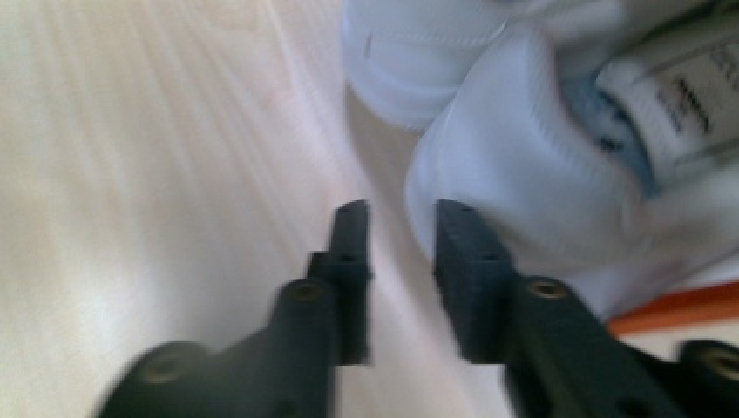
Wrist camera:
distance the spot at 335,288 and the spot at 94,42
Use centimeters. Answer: 24.6 cm.
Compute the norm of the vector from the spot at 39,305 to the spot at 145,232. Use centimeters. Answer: 6.2 cm.
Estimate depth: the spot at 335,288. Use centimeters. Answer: 7.8 cm.
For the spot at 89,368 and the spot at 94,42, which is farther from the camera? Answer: The spot at 94,42.
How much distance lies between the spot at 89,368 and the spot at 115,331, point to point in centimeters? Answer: 2.0 cm.
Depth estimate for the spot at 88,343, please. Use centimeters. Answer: 18.7 cm.
